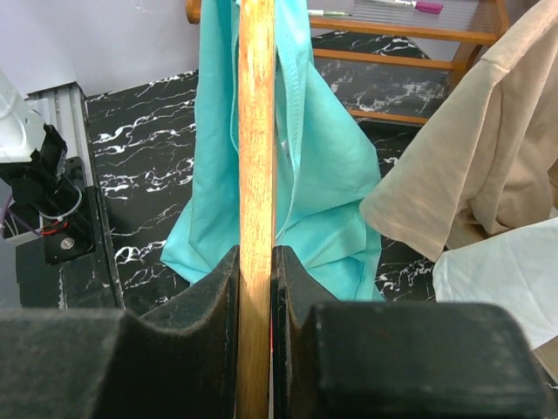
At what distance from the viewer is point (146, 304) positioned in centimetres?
46.3

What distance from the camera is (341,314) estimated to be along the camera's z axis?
0.035 metres

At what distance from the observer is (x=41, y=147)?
0.428 meters

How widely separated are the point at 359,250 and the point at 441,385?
0.438m

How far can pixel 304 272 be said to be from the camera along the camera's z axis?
0.107 m

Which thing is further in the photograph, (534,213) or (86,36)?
(86,36)

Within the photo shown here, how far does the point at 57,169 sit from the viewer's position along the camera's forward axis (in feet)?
1.510

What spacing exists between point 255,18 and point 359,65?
688 mm

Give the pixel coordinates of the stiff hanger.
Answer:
[255,131]

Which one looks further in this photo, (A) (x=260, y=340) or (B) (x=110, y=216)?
(B) (x=110, y=216)

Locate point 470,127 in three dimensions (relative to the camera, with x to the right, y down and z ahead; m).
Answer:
(0.129, -0.058, 0.229)

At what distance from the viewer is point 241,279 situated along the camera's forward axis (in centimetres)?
10.9

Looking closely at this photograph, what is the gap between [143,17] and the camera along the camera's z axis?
2.143 ft

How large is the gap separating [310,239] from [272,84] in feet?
1.221

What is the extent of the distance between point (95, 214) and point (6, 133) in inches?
7.07

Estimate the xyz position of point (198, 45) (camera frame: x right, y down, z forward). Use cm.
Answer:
(-17.5, -35.9, 73.5)

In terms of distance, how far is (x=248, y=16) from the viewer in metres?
0.101

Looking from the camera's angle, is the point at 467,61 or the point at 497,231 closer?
the point at 497,231
